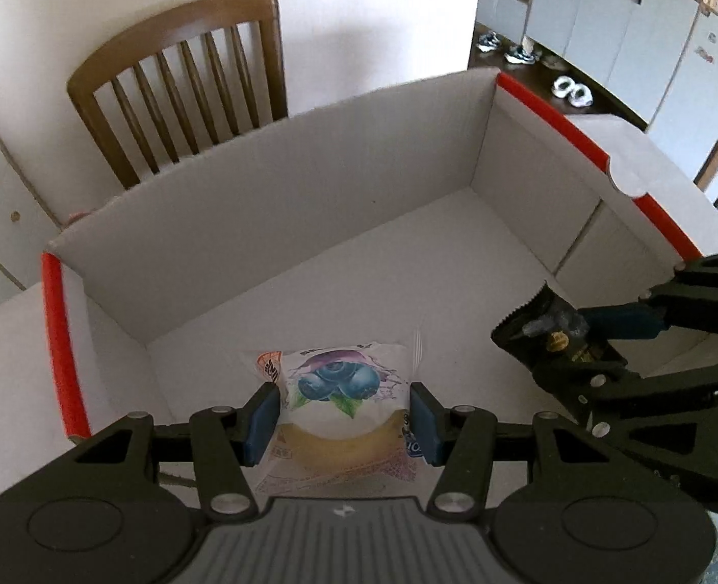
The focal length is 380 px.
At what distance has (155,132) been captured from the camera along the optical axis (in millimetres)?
705

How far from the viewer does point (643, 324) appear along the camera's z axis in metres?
0.144

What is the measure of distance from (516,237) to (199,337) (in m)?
0.237

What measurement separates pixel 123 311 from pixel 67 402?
96mm

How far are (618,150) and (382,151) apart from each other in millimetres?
331

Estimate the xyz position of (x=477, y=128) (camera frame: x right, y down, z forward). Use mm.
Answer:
(83, -113, 239)

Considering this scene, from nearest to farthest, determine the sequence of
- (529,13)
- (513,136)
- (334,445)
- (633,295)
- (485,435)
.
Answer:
(485,435), (334,445), (633,295), (513,136), (529,13)

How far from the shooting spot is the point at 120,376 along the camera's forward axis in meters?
0.155

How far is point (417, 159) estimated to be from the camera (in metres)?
0.235

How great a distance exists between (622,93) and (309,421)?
2.325 meters

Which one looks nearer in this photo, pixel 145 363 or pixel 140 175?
pixel 145 363

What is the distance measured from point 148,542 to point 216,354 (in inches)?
7.40

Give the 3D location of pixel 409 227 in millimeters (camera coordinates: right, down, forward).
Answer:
(36, -46, 273)

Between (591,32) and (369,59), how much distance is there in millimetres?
1610

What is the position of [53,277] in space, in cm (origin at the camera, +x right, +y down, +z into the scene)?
(-13.3, -0.7, 12.7)

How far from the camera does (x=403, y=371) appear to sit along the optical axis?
0.148 meters

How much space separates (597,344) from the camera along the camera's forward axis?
0.549 ft

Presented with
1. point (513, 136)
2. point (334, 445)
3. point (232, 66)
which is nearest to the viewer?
point (334, 445)

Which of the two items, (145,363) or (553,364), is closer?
(553,364)

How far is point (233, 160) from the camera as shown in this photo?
0.164m

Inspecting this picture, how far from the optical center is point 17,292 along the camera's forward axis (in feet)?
1.695

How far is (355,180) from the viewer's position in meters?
0.222

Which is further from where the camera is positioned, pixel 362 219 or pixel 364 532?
pixel 362 219
